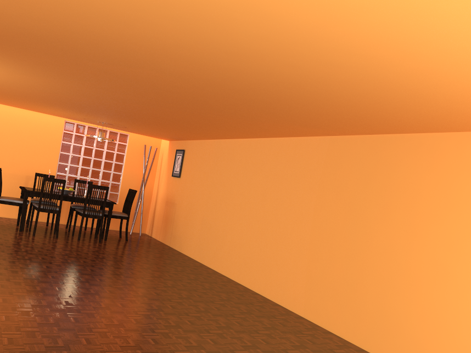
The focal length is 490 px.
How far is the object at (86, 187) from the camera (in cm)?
726.6
